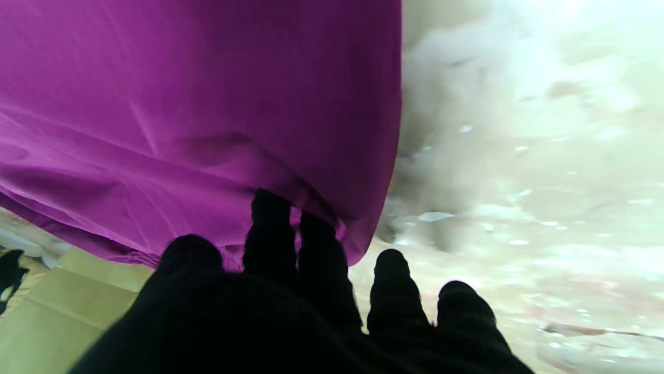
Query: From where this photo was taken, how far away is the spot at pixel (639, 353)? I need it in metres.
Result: 0.217 metres.
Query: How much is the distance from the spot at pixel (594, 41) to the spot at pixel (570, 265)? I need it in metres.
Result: 0.128 metres.
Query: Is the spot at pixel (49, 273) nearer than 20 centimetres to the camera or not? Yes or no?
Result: No.
